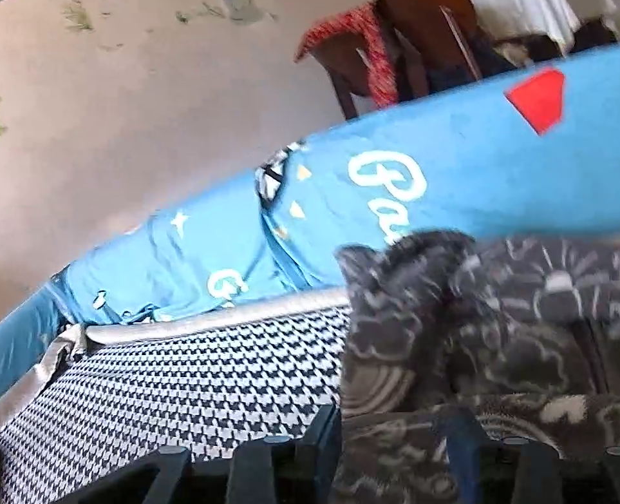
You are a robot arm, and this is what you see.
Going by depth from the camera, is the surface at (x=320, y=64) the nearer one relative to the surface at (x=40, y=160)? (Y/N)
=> N.
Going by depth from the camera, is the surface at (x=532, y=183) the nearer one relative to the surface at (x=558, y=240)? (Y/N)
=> N.
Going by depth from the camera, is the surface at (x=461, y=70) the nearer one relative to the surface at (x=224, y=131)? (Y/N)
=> Y.
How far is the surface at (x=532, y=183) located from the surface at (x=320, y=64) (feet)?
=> 5.9 ft.
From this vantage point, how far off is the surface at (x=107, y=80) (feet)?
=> 4.9 ft.
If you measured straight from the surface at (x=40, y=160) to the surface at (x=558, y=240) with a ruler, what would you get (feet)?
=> 5.1 ft.
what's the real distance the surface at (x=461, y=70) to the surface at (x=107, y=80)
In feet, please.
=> 3.9 ft.
